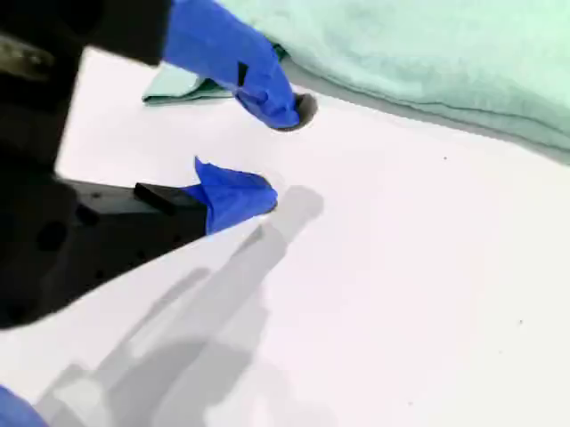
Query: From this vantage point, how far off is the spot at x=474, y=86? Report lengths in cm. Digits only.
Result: 14.2
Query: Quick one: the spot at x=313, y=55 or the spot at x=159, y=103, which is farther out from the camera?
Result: spot at x=159, y=103
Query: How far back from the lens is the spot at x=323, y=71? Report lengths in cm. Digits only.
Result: 17.7
